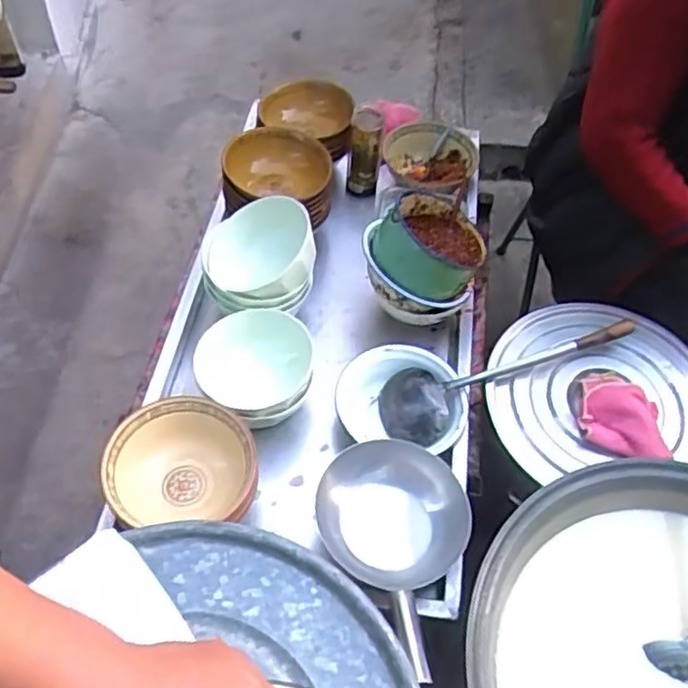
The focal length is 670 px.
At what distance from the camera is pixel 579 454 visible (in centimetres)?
100.2

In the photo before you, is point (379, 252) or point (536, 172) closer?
point (379, 252)

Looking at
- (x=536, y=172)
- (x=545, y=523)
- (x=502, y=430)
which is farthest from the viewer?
(x=536, y=172)

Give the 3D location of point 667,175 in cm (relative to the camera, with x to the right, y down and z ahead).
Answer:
(47.3, -24.7, 98.4)

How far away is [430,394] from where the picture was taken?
3.315 feet

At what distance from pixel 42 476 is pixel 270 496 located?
0.629 m

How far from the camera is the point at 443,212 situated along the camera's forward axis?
1.104m

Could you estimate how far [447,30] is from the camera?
2.085m

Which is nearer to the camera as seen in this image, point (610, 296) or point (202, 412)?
point (202, 412)

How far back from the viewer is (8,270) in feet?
5.292

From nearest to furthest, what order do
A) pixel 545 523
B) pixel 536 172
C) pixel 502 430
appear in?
pixel 545 523
pixel 502 430
pixel 536 172

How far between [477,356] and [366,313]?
201mm

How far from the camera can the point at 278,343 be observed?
1036 mm

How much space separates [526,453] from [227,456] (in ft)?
1.493

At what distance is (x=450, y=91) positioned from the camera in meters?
1.888

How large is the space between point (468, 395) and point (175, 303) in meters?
0.523

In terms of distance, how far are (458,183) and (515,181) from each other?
64.7cm

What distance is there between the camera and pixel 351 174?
128.6 cm

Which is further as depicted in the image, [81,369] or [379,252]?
[81,369]

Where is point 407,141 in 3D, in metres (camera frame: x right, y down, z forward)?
(0.124, -0.396, 1.317)

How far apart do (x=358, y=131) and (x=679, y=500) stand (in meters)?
0.796

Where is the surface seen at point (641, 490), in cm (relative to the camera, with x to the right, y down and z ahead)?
(37.9, 18.7, 85.9)

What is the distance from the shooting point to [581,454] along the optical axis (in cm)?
100.1
